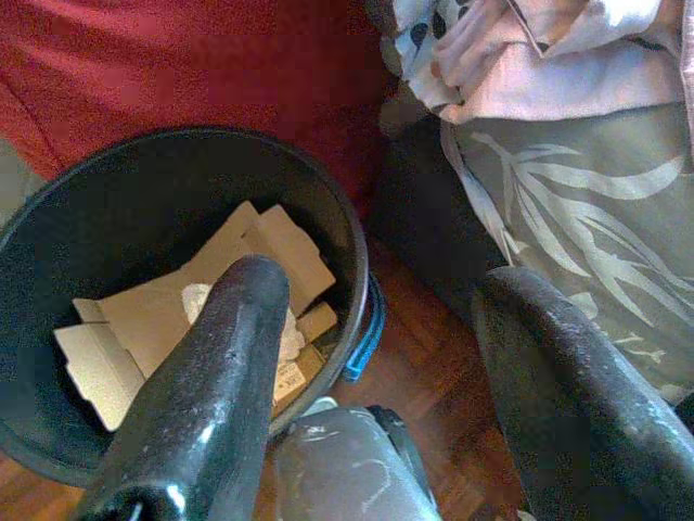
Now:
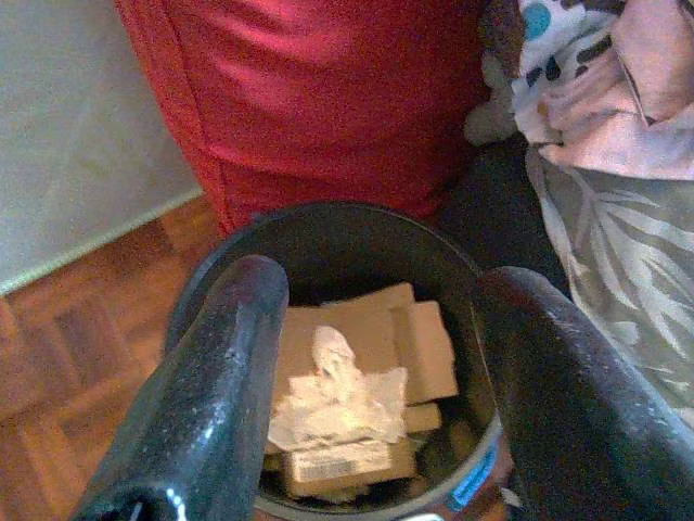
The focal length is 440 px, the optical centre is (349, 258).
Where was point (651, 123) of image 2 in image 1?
[544, 49]
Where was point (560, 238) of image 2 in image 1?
[489, 216]
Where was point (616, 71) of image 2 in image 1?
[498, 3]
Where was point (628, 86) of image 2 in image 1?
[513, 13]
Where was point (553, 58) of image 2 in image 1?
[436, 11]
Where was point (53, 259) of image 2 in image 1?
out of view
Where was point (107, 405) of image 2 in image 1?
out of view
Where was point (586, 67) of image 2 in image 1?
[467, 7]
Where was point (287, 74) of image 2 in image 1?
[134, 66]
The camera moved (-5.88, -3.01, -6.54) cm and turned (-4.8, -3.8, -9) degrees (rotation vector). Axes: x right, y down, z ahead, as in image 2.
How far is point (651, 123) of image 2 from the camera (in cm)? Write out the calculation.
In image 1: (544, 49)
Lens distortion: small
Without the rotation = (544, 49) rotated by (4.8, 3.8, 9) degrees = (626, 32)
Parallax in y = 32 - 123 = -91 px
Pixels from centre = 32 - 258 = -226 px
Depth = (focal length × move down - pixels from centre × move ahead) / parallax = (440 × (-3.01) - (-226) × (-6.54)) / (-91) = (-1324.4 - 1478.04) / (-91) = -2802.44 / (-91) = 30.8 cm
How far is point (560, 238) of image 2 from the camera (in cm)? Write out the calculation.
In image 1: (489, 216)
Lens distortion: small
Without the rotation = (489, 216) rotated by (4.8, 3.8, 9) degrees = (531, 203)
Parallax in y = 203 - 238 = -35 px
Pixels from centre = 203 - 258 = -55 px
Depth = (focal length × move down - pixels from centre × move ahead) / parallax = (440 × (-3.01) - (-55) × (-6.54)) / (-35) = (-1324.4 - 359.7) / (-35) = -1684.1 / (-35) = 48.1 cm
